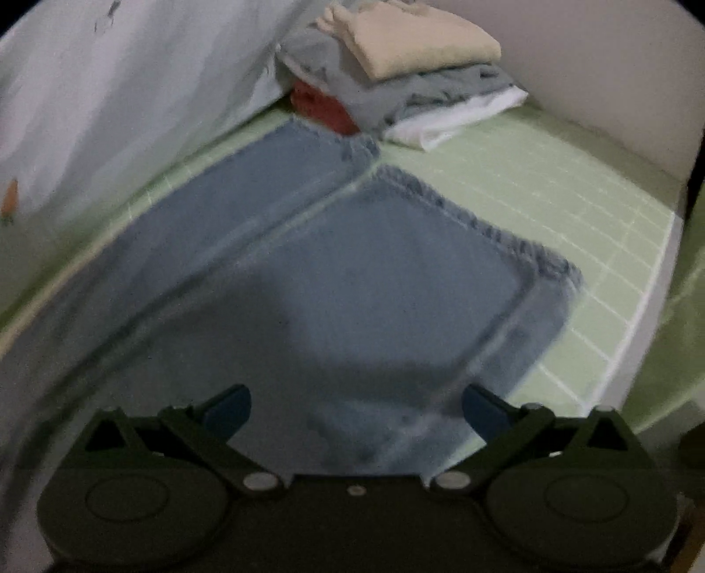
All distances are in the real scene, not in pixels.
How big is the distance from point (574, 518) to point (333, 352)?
0.170 metres

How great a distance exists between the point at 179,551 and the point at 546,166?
39.8 centimetres

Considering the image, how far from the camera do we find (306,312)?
22.1 centimetres

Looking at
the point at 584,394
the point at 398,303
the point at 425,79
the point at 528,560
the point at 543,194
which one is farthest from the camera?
the point at 425,79

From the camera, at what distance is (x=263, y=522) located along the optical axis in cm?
4.4

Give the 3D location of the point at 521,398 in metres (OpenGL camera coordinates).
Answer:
(0.090, -0.051, -0.164)

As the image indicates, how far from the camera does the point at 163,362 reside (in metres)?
0.213

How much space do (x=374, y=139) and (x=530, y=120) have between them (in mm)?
242

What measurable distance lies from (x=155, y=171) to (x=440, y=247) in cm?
46.1

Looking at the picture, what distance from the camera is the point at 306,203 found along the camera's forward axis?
0.965 feet

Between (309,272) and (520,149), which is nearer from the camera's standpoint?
(309,272)

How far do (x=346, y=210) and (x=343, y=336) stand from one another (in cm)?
12.7

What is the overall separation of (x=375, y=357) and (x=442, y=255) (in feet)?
0.305

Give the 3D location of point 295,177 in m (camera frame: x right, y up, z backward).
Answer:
(-0.068, 0.135, -0.322)

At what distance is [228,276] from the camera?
255mm

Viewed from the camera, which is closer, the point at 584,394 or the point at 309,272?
the point at 584,394

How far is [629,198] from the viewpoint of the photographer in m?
0.250

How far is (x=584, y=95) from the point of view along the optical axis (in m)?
0.315

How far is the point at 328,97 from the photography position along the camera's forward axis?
397mm

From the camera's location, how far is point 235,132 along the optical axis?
0.499 metres

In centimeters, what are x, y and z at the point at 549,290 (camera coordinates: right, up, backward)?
(12.2, 1.1, -18.6)

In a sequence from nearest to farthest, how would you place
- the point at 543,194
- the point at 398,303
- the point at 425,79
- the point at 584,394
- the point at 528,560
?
the point at 528,560 < the point at 584,394 < the point at 398,303 < the point at 543,194 < the point at 425,79

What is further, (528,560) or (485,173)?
(485,173)
